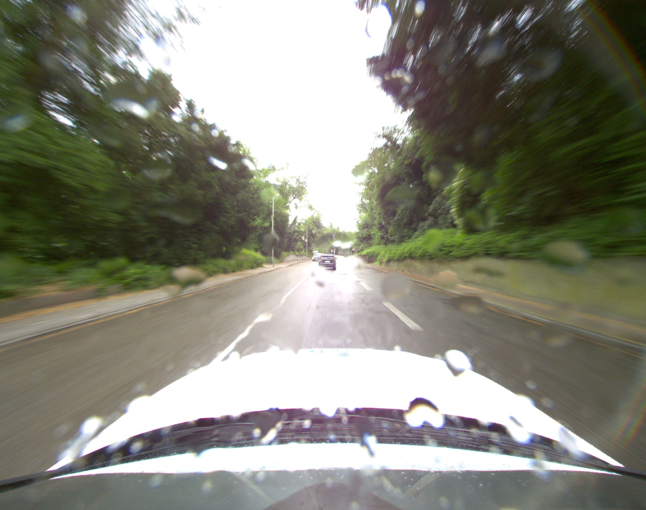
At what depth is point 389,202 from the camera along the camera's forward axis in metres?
24.6

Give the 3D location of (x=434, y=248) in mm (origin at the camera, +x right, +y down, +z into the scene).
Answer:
(6376, -360, 14510)

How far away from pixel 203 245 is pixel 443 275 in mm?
14169

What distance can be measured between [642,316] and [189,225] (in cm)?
1703

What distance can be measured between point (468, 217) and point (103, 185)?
568 inches

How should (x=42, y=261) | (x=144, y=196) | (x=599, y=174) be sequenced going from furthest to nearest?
(x=144, y=196), (x=42, y=261), (x=599, y=174)

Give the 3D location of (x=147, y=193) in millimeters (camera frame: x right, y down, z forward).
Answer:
(-7570, -2623, 11136)

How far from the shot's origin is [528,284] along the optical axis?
7.87 m

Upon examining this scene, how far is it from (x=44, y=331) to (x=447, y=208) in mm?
18254

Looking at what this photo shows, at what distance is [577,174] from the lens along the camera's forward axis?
5820 mm

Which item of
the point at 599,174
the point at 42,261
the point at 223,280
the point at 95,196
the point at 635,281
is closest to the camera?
the point at 635,281

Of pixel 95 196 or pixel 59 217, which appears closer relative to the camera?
pixel 59 217

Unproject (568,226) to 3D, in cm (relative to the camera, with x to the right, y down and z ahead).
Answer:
(624, -72, 640)

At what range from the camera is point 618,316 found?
5360 millimetres

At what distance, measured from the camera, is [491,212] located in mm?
8521

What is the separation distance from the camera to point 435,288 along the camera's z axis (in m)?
12.0

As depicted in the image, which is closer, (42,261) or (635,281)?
(635,281)

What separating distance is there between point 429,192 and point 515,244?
47.7 feet

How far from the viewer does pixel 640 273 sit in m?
4.98

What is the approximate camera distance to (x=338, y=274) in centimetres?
2094

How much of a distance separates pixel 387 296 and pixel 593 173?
6.32 m

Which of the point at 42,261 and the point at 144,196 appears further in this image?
the point at 144,196

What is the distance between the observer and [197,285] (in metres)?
13.7
